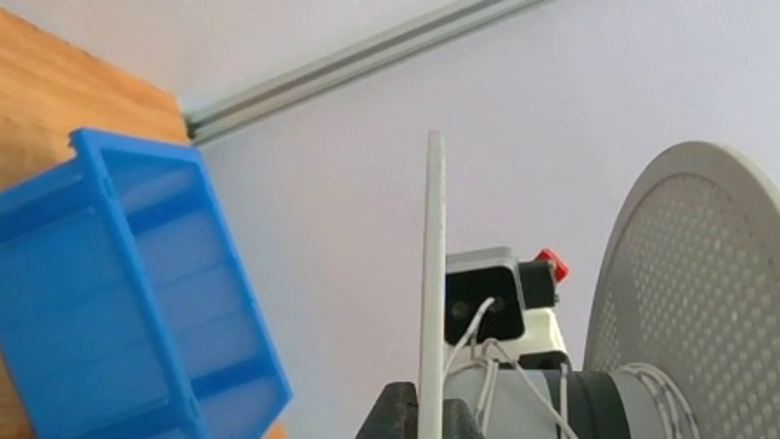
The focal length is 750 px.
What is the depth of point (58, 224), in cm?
43.9
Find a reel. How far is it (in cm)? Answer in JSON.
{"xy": [744, 363], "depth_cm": 14.7}
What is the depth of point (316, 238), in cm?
89.9
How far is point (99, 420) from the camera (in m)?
0.450
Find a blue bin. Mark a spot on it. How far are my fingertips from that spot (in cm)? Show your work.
Where the fingertips would meet: pixel (429, 409), depth: about 14.9 cm
Blue bin: pixel (118, 328), depth: about 44.0 cm
Ahead = object depth - fingertip depth = 44.0 - 14.9 = 29.1 cm
Right of the fingertips: about -18.4 cm
Down from the fingertips: about -1.1 cm
Total distance = sqrt(ahead^2 + right^2 + down^2) = sqrt(29.1^2 + (-18.4)^2 + (-1.1)^2) = 34.4 cm
